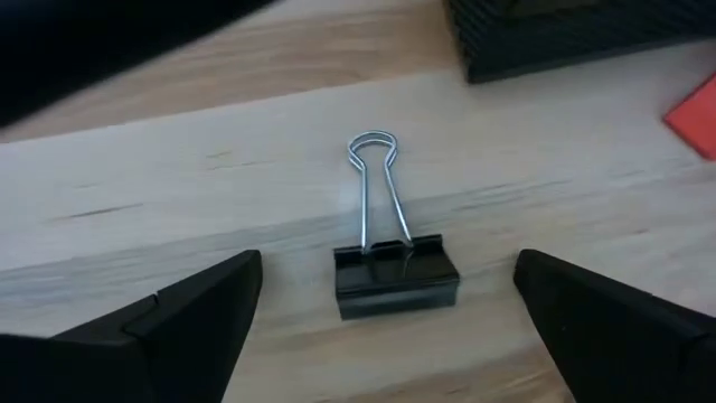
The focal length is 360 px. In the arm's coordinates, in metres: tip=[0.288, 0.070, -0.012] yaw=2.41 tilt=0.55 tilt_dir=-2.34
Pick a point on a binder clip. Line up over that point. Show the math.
Binder clip: at (396, 275)
Spot straight below the gripper: (394, 268)
Gap right in the image ~ -0.001 m
Gap up in the image ~ -0.002 m
Image right, in the arm's axes = (cos(yaw), sin(yaw)) = (cos(2.41), sin(2.41)) = (-0.744, 0.668)
Image up, in the arm's axes = (-sin(yaw), cos(yaw)) = (-0.668, -0.744)
Move = gap right * image right + gap up * image up = -0.001 * (-0.744, 0.668) + (-0.002) * (-0.668, -0.744) = (0.002, 0.001) m
Target = tip + move = (0.288, 0.070) + (0.002, 0.001) = (0.290, 0.071) m
Distance to move = sqrt(0.002**2 + 0.001**2) = 0.002 m
Lined up before the move (within 0.02 m)? 0.002 < 0.02, so yes
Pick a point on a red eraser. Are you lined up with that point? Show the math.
Red eraser: at (689, 119)
Spot straight below the gripper: (394, 268)
Gap right in the image ~ 0.095 m
Gap up in the image ~ 0.046 m
Image right, in the arm's axes = (cos(yaw), sin(yaw)) = (cos(2.41), sin(2.41)) = (-0.744, 0.668)
Image up, in the arm's axes = (-sin(yaw), cos(yaw)) = (-0.668, -0.744)
Move = gap right * image right + gap up * image up = 0.095 * (-0.744, 0.668) + 0.046 * (-0.668, -0.744) = (-0.101, 0.029) m
Target = tip + move = (0.288, 0.070) + (-0.101, 0.029) = (0.187, 0.099) m
Distance to move = sqrt((-0.101)**2 + 0.029**2) = 0.105 m
Lined up (within 0.02 m)? 0.105 >= 0.02, so no
